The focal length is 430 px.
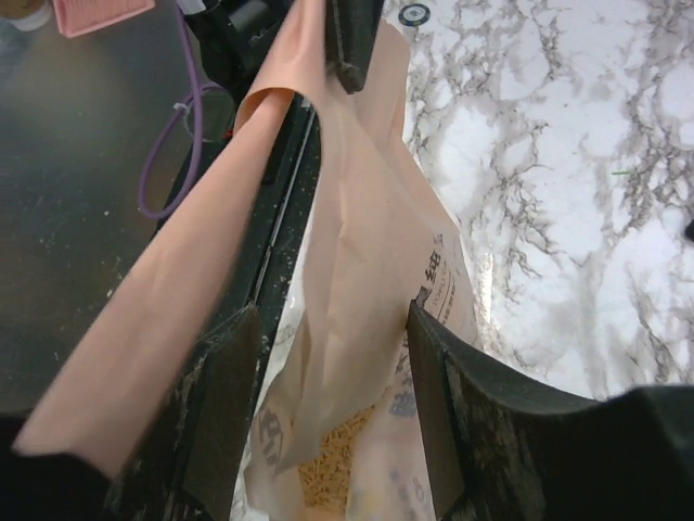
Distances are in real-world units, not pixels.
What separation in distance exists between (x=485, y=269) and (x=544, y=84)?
0.23 meters

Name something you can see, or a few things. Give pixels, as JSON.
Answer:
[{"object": "clean litter", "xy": [331, 461]}]

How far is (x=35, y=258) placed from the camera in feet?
1.47

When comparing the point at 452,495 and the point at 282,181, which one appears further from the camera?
the point at 282,181

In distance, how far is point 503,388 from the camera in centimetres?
8.0

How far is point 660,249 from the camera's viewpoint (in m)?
0.36

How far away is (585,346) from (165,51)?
0.60 metres

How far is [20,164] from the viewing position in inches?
20.30

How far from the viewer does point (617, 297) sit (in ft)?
1.13

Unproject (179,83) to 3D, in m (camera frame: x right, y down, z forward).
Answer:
(-0.216, -0.227, 0.535)

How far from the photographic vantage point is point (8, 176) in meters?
0.51

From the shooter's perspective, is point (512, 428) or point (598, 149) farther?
point (598, 149)

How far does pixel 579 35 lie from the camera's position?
47.6cm

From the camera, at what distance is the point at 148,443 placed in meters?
0.07

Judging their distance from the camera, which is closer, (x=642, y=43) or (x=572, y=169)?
(x=572, y=169)

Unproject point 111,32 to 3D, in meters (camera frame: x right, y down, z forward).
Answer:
(-0.345, -0.333, 0.607)

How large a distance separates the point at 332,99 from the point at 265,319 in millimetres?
303

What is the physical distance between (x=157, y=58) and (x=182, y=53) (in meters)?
0.04
